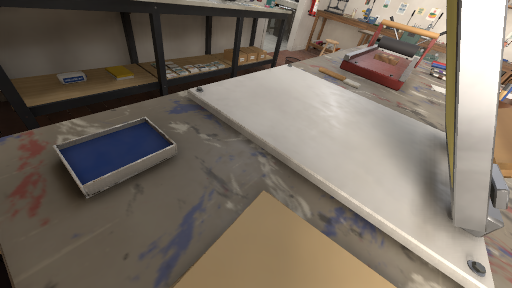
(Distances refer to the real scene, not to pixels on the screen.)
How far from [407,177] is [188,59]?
263.7 centimetres

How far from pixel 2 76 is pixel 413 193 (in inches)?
75.41

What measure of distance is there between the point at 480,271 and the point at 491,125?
0.570 feet

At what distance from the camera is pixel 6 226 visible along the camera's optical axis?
193mm

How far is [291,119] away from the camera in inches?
16.47

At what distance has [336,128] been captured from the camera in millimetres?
426

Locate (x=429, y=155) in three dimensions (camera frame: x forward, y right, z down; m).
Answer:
(0.414, 0.373, 0.025)

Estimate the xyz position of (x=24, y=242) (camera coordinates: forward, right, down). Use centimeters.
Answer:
(18.6, -22.3, 9.5)

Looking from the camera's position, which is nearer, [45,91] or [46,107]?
[46,107]

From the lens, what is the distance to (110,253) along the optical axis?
192 mm

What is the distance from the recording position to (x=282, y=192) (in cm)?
29.0

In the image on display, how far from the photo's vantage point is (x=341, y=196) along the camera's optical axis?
0.289 m

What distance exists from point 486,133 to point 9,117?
2.422 m

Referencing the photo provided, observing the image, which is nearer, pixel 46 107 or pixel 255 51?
pixel 46 107

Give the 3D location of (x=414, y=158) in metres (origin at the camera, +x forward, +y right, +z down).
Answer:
(0.394, 0.324, 0.030)

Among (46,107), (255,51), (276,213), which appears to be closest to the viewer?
(276,213)

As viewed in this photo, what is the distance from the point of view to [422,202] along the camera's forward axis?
0.302 m

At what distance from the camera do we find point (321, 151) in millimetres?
352

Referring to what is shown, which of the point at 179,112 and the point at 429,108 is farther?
the point at 429,108

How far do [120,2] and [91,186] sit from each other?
1.652 m

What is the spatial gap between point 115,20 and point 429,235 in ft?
8.400

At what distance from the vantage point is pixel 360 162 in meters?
0.349

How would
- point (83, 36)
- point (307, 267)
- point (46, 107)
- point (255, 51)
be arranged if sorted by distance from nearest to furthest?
point (307, 267)
point (46, 107)
point (83, 36)
point (255, 51)
